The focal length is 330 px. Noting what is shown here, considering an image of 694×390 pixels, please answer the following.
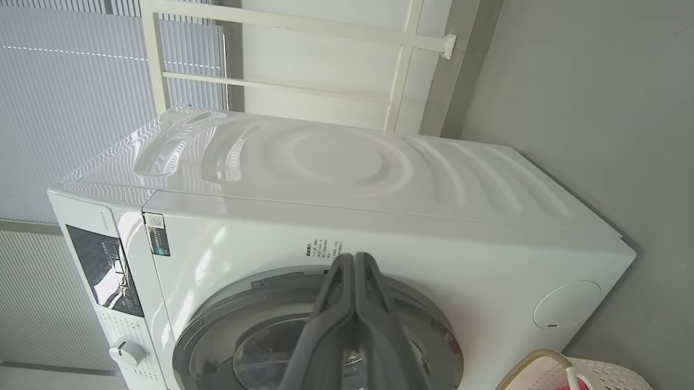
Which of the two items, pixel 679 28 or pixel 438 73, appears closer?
pixel 679 28

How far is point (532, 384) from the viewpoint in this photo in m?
0.518

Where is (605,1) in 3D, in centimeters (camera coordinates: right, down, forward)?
(48.0, -36.1, 63.8)

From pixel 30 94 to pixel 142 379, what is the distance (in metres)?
1.257

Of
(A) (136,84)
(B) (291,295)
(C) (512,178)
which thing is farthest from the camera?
(A) (136,84)

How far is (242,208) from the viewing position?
43.5 cm

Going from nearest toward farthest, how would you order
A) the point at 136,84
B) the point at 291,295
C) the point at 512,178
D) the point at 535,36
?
1. the point at 291,295
2. the point at 512,178
3. the point at 535,36
4. the point at 136,84

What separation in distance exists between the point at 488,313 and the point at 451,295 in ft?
0.266

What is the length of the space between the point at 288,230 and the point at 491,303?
0.331m

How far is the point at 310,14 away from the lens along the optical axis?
4.026ft

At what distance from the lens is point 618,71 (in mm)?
589

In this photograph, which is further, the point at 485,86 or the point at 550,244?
the point at 485,86

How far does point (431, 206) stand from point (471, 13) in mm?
846

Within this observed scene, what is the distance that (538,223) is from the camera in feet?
1.631

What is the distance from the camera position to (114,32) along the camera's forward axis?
1.156 metres

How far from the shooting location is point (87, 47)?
1.167 meters

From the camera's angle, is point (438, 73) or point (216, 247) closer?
point (216, 247)

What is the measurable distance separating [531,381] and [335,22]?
46.35 inches

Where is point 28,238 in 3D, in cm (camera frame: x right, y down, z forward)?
(-141.1, 18.8, 137.4)

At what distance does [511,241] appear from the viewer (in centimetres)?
44.4

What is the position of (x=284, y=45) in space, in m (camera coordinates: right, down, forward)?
(-0.232, -0.545, 1.270)

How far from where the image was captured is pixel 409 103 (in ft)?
4.532

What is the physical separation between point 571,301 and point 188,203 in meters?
0.590
